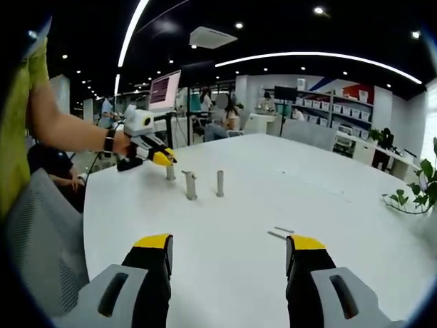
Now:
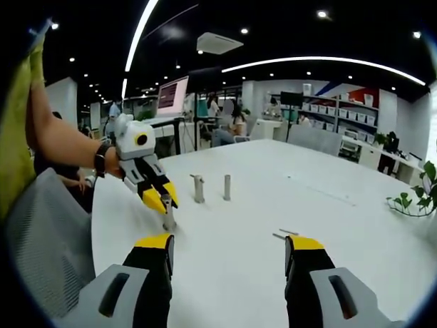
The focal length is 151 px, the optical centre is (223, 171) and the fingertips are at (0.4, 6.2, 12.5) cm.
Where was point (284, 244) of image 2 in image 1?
[285, 244]
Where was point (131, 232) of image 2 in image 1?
[124, 231]
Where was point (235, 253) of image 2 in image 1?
[230, 252]
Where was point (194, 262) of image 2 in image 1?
[190, 262]
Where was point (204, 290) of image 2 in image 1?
[201, 291]
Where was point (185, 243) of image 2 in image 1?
[179, 241]
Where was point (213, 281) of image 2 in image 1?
[209, 281]
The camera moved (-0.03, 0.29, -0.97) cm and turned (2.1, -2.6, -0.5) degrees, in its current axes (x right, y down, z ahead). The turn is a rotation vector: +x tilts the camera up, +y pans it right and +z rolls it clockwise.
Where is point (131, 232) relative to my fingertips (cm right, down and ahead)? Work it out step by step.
Same point in image 1: (124, 231)
Lens distortion: too large to triangulate
Depth ≈ 23.9 cm
Right of the camera ≈ -18.2 cm
Down from the camera ≈ 12.0 cm
From the fingertips = (right, down, depth) - fingertips = (-18.2, 12.0, 23.9) - (0.4, 6.2, 12.5) = (-18.6, 5.8, 11.4) cm
Between the fingers? no
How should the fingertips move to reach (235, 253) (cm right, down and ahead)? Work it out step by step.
Same point in image 1: (230, 252)
Lens distortion: too large to triangulate
Depth ≈ 21.7 cm
Right of the camera ≈ 1.9 cm
Down from the camera ≈ 13.2 cm
From the fingertips = (right, down, depth) - fingertips = (1.9, 13.2, 21.7) - (0.4, 6.2, 12.5) = (1.5, 7.0, 9.2) cm
Between the fingers? no
